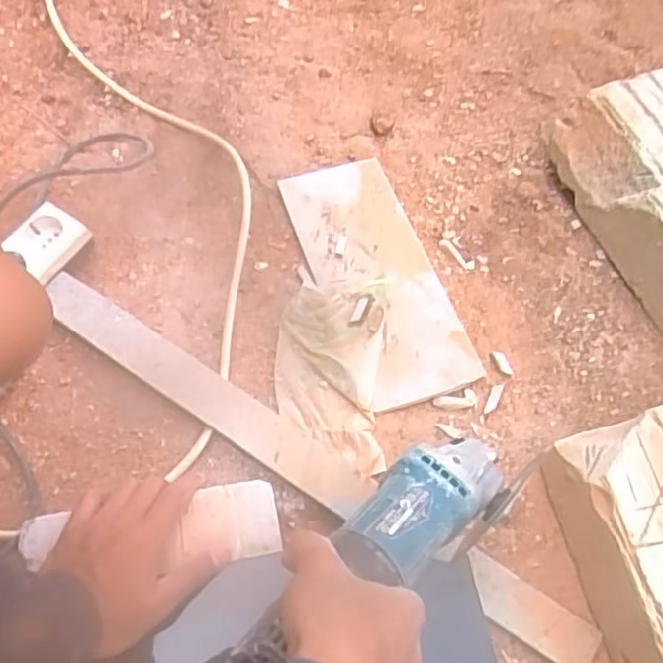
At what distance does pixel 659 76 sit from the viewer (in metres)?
0.738

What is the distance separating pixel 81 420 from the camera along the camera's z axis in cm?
63.1

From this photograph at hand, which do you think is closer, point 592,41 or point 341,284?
point 341,284

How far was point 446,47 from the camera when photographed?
0.894 meters

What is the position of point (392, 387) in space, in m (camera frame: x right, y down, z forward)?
(0.059, 0.055, 0.640)

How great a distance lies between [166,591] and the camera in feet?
1.493

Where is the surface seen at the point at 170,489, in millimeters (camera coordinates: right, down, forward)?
(-123, 121, 503)

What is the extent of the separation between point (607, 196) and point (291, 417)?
1.365 feet

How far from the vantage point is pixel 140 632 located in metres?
0.436

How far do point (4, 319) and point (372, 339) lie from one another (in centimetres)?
36.6

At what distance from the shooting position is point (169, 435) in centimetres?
62.0

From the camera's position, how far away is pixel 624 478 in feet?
1.686

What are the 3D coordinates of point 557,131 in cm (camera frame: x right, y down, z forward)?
(25.8, -22.9, 74.9)

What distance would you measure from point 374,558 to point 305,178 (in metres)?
0.505

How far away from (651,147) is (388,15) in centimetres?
43.1

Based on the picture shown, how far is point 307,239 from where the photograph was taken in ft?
2.415

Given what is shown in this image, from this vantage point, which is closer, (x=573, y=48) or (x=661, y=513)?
(x=661, y=513)

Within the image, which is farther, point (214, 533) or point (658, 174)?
point (658, 174)

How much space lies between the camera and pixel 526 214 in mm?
758

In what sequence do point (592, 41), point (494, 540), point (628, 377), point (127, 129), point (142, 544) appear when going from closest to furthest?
point (142, 544)
point (494, 540)
point (628, 377)
point (127, 129)
point (592, 41)

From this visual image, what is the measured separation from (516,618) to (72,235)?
21.98 inches

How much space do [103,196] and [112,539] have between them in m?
0.434

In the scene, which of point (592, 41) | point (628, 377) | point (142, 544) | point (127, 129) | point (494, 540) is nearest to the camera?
point (142, 544)
